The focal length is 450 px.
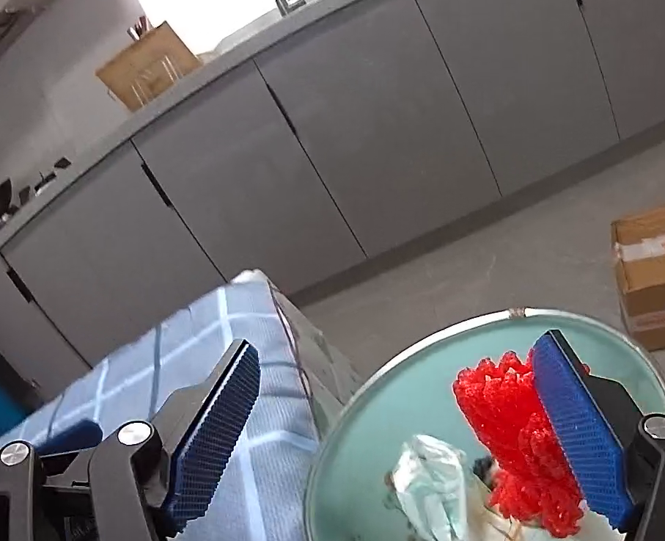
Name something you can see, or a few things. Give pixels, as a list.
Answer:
- red foam netting (510, 439)

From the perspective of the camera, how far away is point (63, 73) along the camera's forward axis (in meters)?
1.566

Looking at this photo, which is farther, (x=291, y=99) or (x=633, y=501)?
(x=291, y=99)

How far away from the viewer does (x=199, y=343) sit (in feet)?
1.609

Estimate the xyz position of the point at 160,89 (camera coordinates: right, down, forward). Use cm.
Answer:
(-64.7, -63.6, 148.3)

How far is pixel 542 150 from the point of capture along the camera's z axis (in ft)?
3.647

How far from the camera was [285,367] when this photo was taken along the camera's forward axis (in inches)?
15.97

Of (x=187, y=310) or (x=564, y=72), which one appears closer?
(x=187, y=310)

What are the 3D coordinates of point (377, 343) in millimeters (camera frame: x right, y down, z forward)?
(111, 188, 1145)

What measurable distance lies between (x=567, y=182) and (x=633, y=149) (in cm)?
23.9

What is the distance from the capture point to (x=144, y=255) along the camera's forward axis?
4.418 feet

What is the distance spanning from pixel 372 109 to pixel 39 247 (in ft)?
4.033

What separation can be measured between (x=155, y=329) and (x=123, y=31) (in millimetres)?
1477

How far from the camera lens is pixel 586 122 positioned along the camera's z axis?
1.055 meters

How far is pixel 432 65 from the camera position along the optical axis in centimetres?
101.2

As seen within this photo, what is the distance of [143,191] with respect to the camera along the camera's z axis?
1.233m

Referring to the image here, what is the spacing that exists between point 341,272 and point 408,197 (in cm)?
30.8

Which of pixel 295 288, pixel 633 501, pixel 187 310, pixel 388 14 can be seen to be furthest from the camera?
pixel 295 288
